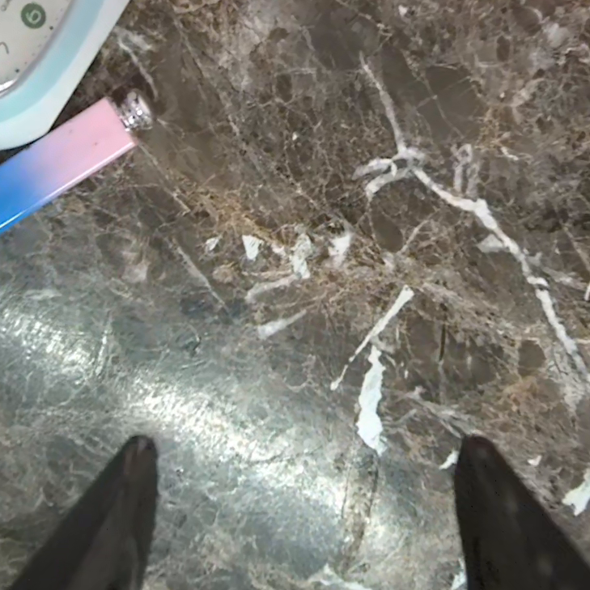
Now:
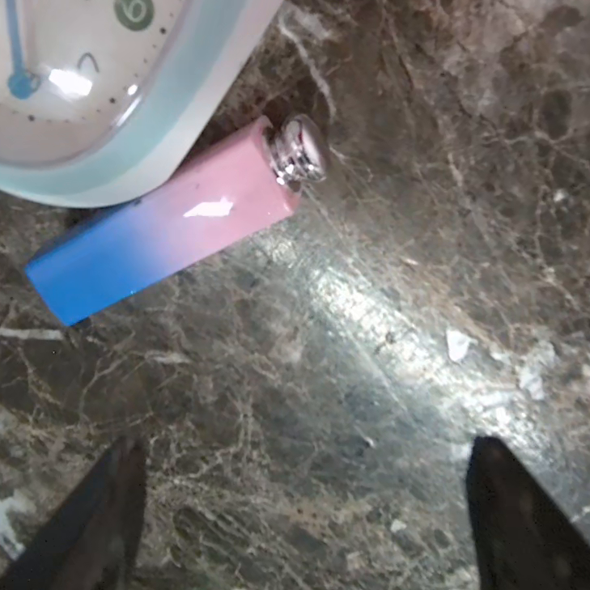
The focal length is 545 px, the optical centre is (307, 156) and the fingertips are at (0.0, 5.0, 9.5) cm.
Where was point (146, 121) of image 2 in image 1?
[39, 81]
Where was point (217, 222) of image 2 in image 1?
[86, 149]
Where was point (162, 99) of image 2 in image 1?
[49, 68]
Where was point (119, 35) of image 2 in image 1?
[23, 31]
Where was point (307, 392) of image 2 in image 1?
[153, 303]
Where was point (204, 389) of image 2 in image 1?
[72, 318]
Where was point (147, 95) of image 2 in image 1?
[39, 65]
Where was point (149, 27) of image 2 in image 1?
[42, 26]
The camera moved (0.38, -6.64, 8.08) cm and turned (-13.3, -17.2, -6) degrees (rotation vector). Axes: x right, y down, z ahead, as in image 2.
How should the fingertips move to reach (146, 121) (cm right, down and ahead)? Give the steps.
Match in image 1: (39, 81)
Lens distortion: small
With the camera's turn undone = (39, 81) rotated by (13.3, 17.2, 6) degrees = (226, -61)
Disparity in y = -61 - 121 = -182 px
Pixels from centre = -61 - 156 = -217 px
Depth = (focal length × move down - pixels from centre × move ahead) / disparity = (545 × (-6.64) - (-217) × 8.08) / (-182) = (-3618.8 - (-1753.36)) / (-182) = -1865.44 / (-182) = 10.2 cm
Right of the camera = (x - centre x) × depth / focal length = (146 - 307) × 10.2 / 545 = -3.0 cm
Down from the camera = (y - centre y) × depth / focal length = (121 - 156) × 10.2 / 545 = -0.7 cm
From the fingertips = (right, down, depth) - fingertips = (-3.0, -0.7, 10.2) - (0.0, 5.0, 9.5) = (-3.0, -5.7, 0.7) cm
If I closed now, would that point be between the fingertips? no
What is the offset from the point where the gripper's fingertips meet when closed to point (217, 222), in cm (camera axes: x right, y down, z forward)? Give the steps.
Match in image 1: (86, 149)
Lens distortion: small
With the camera's turn undone = (86, 149) rotated by (13.3, 17.2, 6) degrees = (265, 10)
Disparity in y = 10 - 222 = -212 px
Pixels from centre = 10 - 156 = -146 px
Depth = (focal length × move down - pixels from centre × move ahead) / disparity = (545 × (-6.64) - (-146) × 8.08) / (-212) = (-3618.8 - (-1179.68)) / (-212) = -2439.12 / (-212) = 11.5 cm
Right of the camera = (x - centre x) × depth / focal length = (217 - 307) × 11.5 / 545 = -1.9 cm
Down from the camera = (y - centre y) × depth / focal length = (222 - 156) × 11.5 / 545 = 1.4 cm
From the fingertips = (right, down, depth) - fingertips = (-1.9, 1.4, 11.5) - (0.0, 5.0, 9.5) = (-1.9, -3.6, 2.0) cm
If I closed now, would that point be between the fingertips? no
